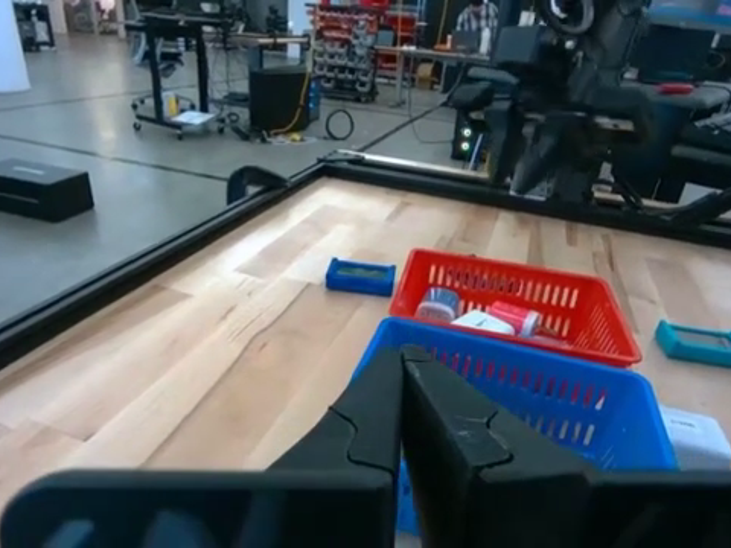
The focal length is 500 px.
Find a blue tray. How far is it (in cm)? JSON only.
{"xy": [584, 401], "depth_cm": 28.7}
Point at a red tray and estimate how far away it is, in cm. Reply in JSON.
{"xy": [573, 302], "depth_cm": 38.4}
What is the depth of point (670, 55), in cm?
103.0
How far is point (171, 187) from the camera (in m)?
3.215
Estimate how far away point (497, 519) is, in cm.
5.4
